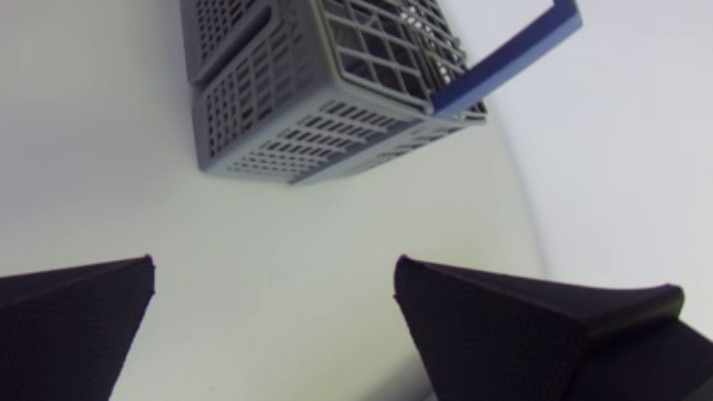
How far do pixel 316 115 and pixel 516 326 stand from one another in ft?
0.42

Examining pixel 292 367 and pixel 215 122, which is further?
pixel 292 367

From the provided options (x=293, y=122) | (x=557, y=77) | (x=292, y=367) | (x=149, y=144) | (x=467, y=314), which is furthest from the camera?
(x=557, y=77)

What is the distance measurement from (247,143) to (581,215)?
0.62m

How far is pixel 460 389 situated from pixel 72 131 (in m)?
0.21

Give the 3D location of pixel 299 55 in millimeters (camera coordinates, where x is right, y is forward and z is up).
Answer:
(-23, 155, 61)

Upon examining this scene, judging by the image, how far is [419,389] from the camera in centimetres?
31.0

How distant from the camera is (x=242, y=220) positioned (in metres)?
0.23

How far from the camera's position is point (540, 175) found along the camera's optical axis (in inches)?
25.41

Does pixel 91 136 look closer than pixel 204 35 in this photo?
Yes

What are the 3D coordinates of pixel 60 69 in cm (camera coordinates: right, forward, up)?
(-16.2, 16.2, 7.2)

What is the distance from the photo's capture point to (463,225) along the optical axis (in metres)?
0.44

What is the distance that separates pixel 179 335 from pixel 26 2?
220 mm

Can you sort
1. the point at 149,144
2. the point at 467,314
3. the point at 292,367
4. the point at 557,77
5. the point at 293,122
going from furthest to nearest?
the point at 557,77, the point at 292,367, the point at 149,144, the point at 293,122, the point at 467,314

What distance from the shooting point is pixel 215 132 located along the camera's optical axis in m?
0.21

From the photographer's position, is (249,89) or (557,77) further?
(557,77)

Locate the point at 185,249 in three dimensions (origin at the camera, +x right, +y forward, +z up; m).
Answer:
(-0.092, 0.198, -0.028)

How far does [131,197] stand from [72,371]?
0.15 metres

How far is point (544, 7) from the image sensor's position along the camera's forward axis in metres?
0.57

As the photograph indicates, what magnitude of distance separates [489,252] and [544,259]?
0.26 meters

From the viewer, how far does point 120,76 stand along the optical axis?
7.50 inches

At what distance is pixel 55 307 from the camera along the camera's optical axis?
5.2 cm

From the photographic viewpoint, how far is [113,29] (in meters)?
0.19
